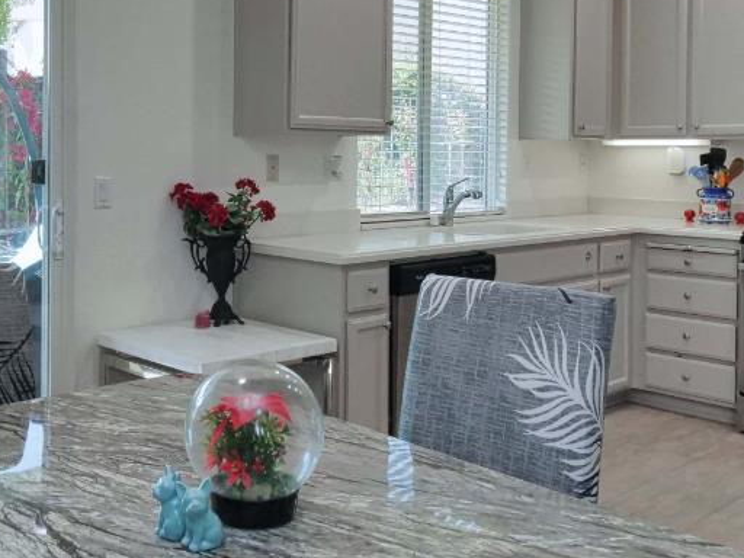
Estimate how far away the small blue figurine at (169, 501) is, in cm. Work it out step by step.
Endpoints: (169, 468), (169, 542)
Real span ≈ 10.7 cm
Span in pixels = 542 − 468 = 74 px
Focal length ≈ 880 px
Distance from the camera = focal length × real span / span in pixels = 880 × 10.7 / 74 = 127.2 cm
